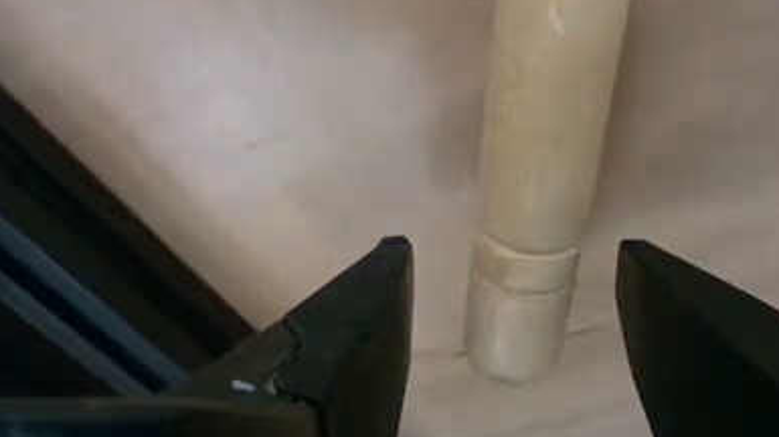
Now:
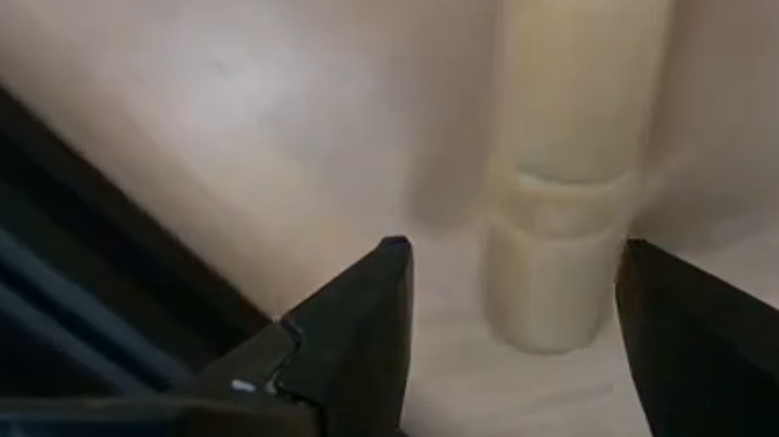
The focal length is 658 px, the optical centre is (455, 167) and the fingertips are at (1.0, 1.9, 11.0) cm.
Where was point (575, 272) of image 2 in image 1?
[539, 319]
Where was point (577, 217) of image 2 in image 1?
[546, 273]
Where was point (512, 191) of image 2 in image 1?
[493, 251]
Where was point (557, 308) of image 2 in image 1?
[527, 347]
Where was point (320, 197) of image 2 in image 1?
[324, 246]
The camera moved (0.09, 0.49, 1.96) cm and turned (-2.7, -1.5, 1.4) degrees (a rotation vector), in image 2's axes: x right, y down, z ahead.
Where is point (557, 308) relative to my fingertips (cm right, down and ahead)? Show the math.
Match in image 1: (527, 347)
Lens distortion: small
With the camera's turn undone = (527, 347) rotated by (2.7, 1.5, -1.4) degrees = (548, 313)
Disparity in x = 548 − 557 = -9 px, too small to triangulate
Depth by eye ≈ 11.4 cm
Right of the camera = (x − centre x) × depth ÷ focal length = (557 − 455) × 11.4 ÷ 658 = 1.8 cm
Down from the camera = (y − centre y) × depth ÷ focal length = (308 − 167) × 11.4 ÷ 658 = 2.4 cm
From the fingertips = (right, down, depth) − fingertips = (1.8, 2.4, 11.4) − (1.0, 1.9, 11.0) = (0.8, 0.5, 0.4) cm
Between the fingers? yes
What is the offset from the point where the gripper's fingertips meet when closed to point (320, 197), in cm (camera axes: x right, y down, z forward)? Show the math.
Match in image 1: (324, 246)
Lens distortion: small
With the camera's turn undone = (324, 246) rotated by (2.7, 1.5, -1.4) degrees = (344, 217)
Disparity in x = 344 − 320 = 24 px
Pixels from centre = 344 − 455 = -111 px
Depth = (focal length × move right − pixels from centre × move ahead) ÷ disparity = (658 × 0.09 − (-111) × 1.96) ÷ 24 = (59.22 − (-217.56)) ÷ 24 = 276.78 ÷ 24 = 11.5 cm
Right of the camera = (x − centre x) × depth ÷ focal length = (320 − 455) × 11.5 ÷ 658 = -2.4 cm
Down from the camera = (y − centre y) × depth ÷ focal length = (197 − 167) × 11.5 ÷ 658 = 0.5 cm
From the fingertips = (right, down, depth) − fingertips = (-2.4, 0.5, 11.5) − (1.0, 1.9, 11.0) = (-3.4, -1.4, 0.5) cm
Between the fingers? maybe
